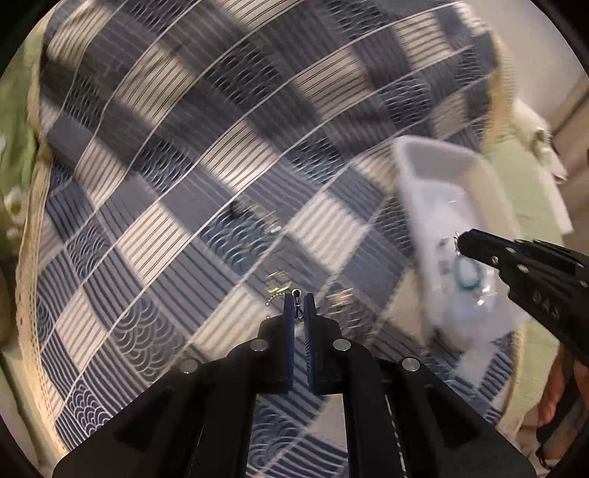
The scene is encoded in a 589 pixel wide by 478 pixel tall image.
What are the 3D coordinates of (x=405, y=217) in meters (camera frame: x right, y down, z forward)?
(0.163, -0.040, 0.300)

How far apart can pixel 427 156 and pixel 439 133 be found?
53mm

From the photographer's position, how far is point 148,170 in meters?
0.243

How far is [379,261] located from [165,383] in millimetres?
259

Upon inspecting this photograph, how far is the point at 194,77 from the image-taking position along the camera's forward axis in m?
0.171

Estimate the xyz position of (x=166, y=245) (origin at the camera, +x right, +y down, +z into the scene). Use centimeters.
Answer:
(-14.6, 0.0, 23.2)

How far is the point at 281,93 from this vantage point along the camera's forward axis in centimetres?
21.0

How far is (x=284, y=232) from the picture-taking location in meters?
0.259

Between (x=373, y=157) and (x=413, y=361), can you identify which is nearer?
(x=413, y=361)

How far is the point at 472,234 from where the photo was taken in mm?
141

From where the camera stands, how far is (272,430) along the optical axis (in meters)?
0.177

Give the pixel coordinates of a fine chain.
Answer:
(276,294)

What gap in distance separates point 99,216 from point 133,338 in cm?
17.5

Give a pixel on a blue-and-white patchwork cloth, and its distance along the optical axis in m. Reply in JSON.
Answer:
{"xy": [184, 184], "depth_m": 0.261}

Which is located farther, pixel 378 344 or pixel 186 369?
pixel 378 344

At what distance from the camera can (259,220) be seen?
0.261 meters

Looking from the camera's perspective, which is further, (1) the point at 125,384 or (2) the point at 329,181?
(2) the point at 329,181

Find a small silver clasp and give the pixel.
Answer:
(296, 294)

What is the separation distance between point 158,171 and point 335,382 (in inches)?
11.91

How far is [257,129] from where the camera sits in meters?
0.244
